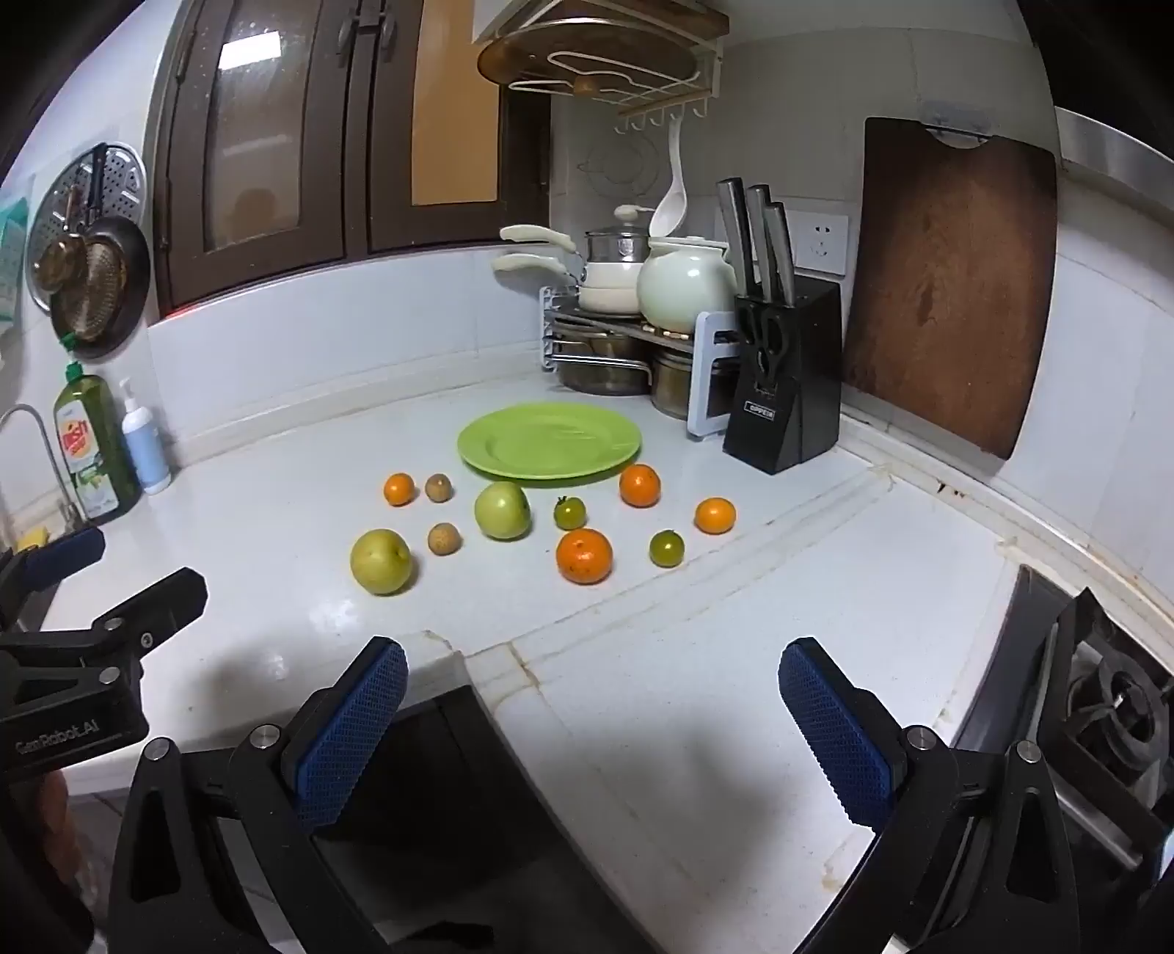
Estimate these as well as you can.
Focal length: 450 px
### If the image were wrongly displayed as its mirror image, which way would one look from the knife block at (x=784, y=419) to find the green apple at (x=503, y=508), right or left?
Right

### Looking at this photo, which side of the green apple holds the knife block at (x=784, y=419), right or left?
Right

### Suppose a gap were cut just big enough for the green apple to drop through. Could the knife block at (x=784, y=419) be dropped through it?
No

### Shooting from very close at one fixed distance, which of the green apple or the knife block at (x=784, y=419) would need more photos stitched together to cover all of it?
The knife block

